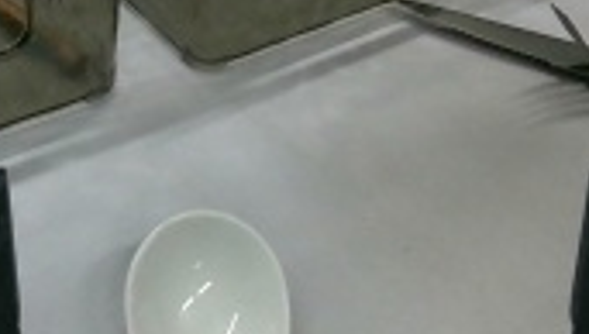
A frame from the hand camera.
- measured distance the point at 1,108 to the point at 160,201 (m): 0.06
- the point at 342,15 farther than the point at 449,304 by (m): 0.09
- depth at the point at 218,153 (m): 0.25
